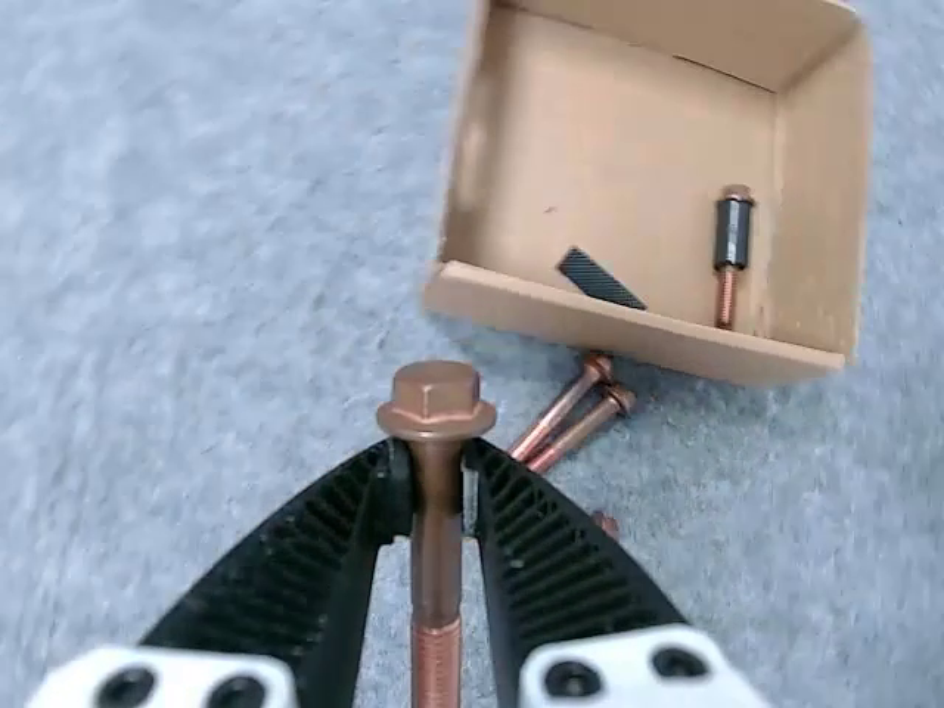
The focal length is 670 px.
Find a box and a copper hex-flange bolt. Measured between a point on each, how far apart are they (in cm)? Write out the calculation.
Box: pixel (620, 334), depth ~ 29.4 cm
Copper hex-flange bolt: pixel (434, 401), depth ~ 12.8 cm
Offset across the image ~ 7.9 cm
Depth offset = 29.4 - 12.8 = 16.6 cm
Total distance = sqrt(offset across the image**2 + depth offset**2) = sqrt(7.9**2 + 16.6**2) = 18.4 cm
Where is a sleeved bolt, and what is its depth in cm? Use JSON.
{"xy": [733, 251], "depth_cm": 33.9}
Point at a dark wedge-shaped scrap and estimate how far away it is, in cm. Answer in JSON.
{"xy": [598, 278], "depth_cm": 33.4}
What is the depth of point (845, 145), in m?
0.32
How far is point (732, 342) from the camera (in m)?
0.28
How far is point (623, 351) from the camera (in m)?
0.32
